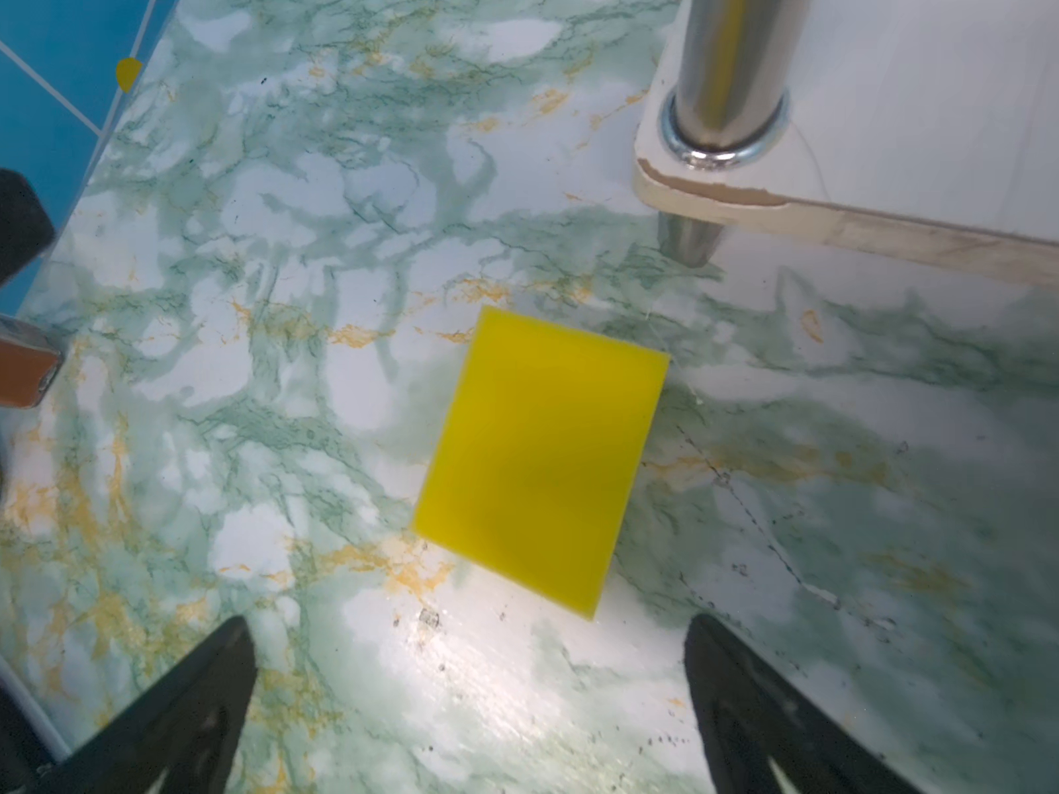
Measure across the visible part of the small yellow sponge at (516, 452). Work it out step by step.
Real size: about 6.8 cm
Edge pixels: (443, 430), (630, 487)
Apparent size = sqrt((630 - 443)^2 + (487 - 430)^2) = 195 px
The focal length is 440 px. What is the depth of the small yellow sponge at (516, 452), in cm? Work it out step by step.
Distance from the camera = focal length * real size / apparent size = 440 * 6.8 / 195 = 15.3 cm
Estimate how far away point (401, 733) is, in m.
0.18
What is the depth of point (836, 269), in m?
0.16
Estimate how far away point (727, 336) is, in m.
0.17
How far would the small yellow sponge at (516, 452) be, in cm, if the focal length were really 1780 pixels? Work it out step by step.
Distance from the camera = focal length * real size / apparent size = 1780 * 6.8 / 195 = 62.1 cm
